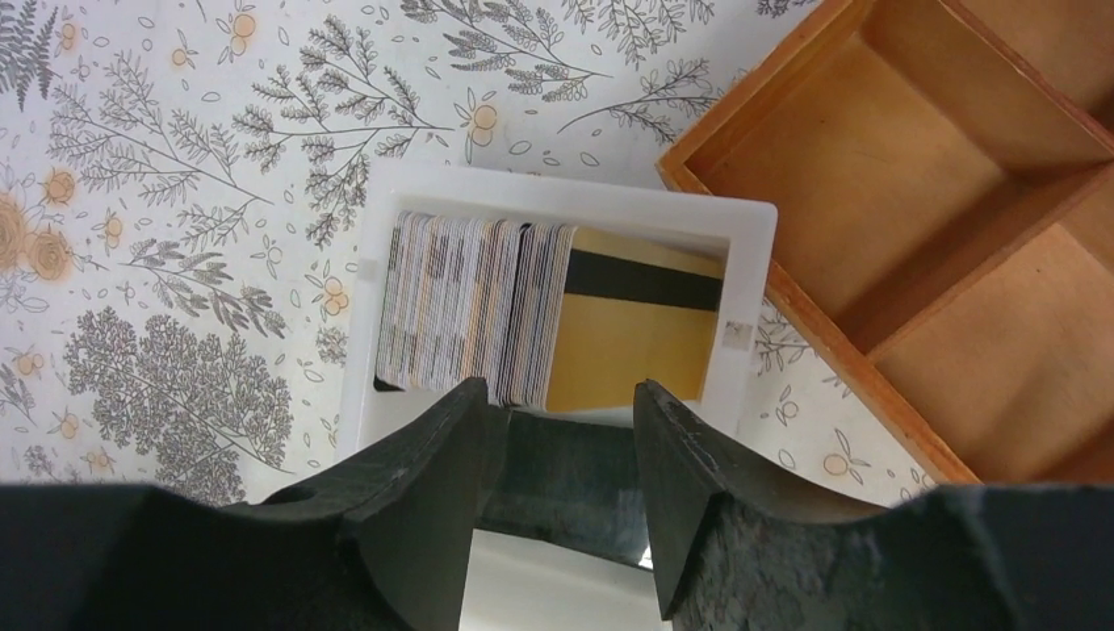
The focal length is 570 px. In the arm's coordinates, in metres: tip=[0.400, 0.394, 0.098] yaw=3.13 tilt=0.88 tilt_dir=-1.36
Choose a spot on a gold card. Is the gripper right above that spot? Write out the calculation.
Gold card: pixel (639, 337)
Going straight down, the gripper lands at: (569, 386)
Error right in the image ≈ 0.019 m
Error up in the image ≈ 0.014 m
Image right, in the arm's axes = (cos(yaw), sin(yaw)) = (cos(3.13), sin(3.13)) = (-1.000, 0.012)
Image up, in the arm's axes = (-sin(yaw), cos(yaw)) = (-0.012, -1.000)
Move = error right × image right + error up × image up = 0.019 × (-1.000, 0.012) + 0.014 × (-0.012, -1.000) = (-0.019, -0.014) m
New position = tip + move = (0.400, 0.394) + (-0.019, -0.014) = (0.381, 0.380) m
Length of the move = √((-0.019)² + (-0.014)²) = 0.024 m
Lined up (within 0.02 m)? 0.024 ≥ 0.02, so no
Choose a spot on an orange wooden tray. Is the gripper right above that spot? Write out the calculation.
Orange wooden tray: pixel (920, 197)
Going straight down, the gripper lands at: (569, 386)
Error right in the image ≈ 0.110 m
Error up in the image ≈ 0.061 m
Image right, in the arm's axes = (cos(yaw), sin(yaw)) = (cos(3.13), sin(3.13)) = (-1.000, 0.012)
Image up, in the arm's axes = (-sin(yaw), cos(yaw)) = (-0.012, -1.000)
Move = error right × image right + error up × image up = 0.110 × (-1.000, 0.012) + 0.061 × (-0.012, -1.000) = (-0.111, -0.060) m
New position = tip + move = (0.400, 0.394) + (-0.111, -0.060) = (0.289, 0.334) m
Length of the move = √((-0.111)² + (-0.060)²) = 0.126 m
Lined up (within 0.02 m)? 0.126 ≥ 0.02, so no
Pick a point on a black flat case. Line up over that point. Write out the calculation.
Black flat case: pixel (579, 479)
Going straight down, the gripper lands at: (569, 386)
Error right in the image ≈ -0.015 m
Error up in the image ≈ -0.048 m
Image right, in the arm's axes = (cos(yaw), sin(yaw)) = (cos(3.13), sin(3.13)) = (-1.000, 0.012)
Image up, in the arm's axes = (-sin(yaw), cos(yaw)) = (-0.012, -1.000)
Move = error right × image right + error up × image up = -0.015 × (-1.000, 0.012) + (-0.048) × (-0.012, -1.000) = (0.016, 0.048) m
New position = tip + move = (0.400, 0.394) + (0.016, 0.048) = (0.416, 0.442) m
Length of the move = √(0.016² + 0.048²) = 0.051 m
Lined up before the move (within 0.02 m)? 0.051 ≥ 0.02, so no
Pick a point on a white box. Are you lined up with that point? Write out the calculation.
White box: pixel (749, 229)
Going straight down, the gripper lands at: (569, 386)
Error right in the image ≈ 0.049 m
Error up in the image ≈ 0.042 m
Image right, in the arm's axes = (cos(yaw), sin(yaw)) = (cos(3.13), sin(3.13)) = (-1.000, 0.012)
Image up, in the arm's axes = (-sin(yaw), cos(yaw)) = (-0.012, -1.000)
Move = error right × image right + error up × image up = 0.049 × (-1.000, 0.012) + 0.042 × (-0.012, -1.000) = (-0.050, -0.041) m
New position = tip + move = (0.400, 0.394) + (-0.050, -0.041) = (0.350, 0.353) m
Length of the move = √((-0.050)² + (-0.041)²) = 0.065 m
Lined up (within 0.02 m)? 0.065 ≥ 0.02, so no
